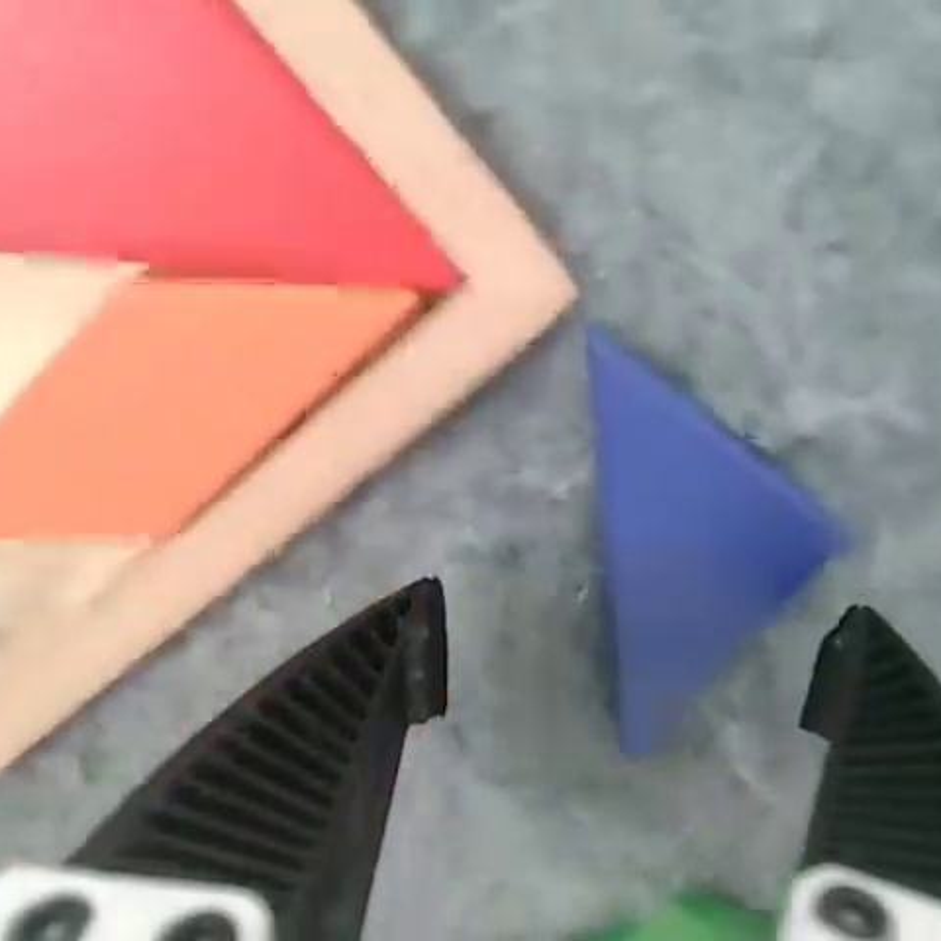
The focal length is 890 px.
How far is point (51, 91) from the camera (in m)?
0.105
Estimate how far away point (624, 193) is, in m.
0.120
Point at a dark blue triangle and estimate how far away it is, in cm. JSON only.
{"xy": [681, 532], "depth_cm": 13.2}
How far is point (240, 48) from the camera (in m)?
0.105
